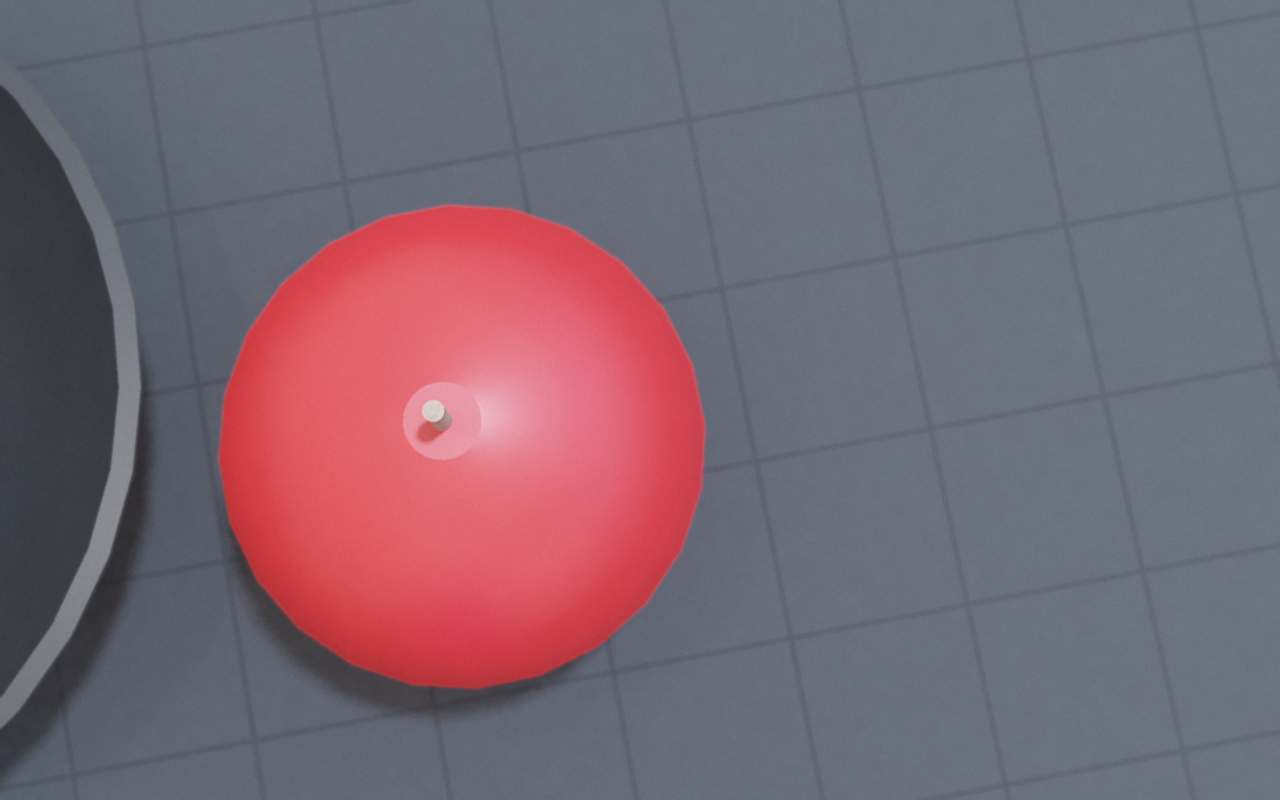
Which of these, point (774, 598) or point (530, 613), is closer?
point (530, 613)

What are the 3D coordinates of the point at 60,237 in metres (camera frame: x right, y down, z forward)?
(-0.085, -0.024, 0.257)

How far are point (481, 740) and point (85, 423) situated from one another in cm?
7.6

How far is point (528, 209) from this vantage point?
11.07 inches

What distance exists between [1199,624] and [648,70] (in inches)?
4.86

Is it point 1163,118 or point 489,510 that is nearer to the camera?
point 489,510

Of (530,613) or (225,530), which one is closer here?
(530,613)

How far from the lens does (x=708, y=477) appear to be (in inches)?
10.86

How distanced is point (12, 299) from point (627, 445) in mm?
108

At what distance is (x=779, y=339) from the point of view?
0.915 ft

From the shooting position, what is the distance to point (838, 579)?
0.274 m

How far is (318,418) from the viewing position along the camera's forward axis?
217 millimetres

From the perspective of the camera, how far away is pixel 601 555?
0.222 meters

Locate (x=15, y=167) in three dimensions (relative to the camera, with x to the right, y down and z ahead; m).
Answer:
(-0.092, -0.034, 0.259)

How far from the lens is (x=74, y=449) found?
10.14 inches

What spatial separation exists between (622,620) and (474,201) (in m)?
0.080

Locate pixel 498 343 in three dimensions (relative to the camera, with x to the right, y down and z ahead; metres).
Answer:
(-0.018, -0.007, 0.218)

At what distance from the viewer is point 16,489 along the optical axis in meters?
0.266

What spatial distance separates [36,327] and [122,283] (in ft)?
0.099

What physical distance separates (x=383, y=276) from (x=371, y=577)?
0.125 ft

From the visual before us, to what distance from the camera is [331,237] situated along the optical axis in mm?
280
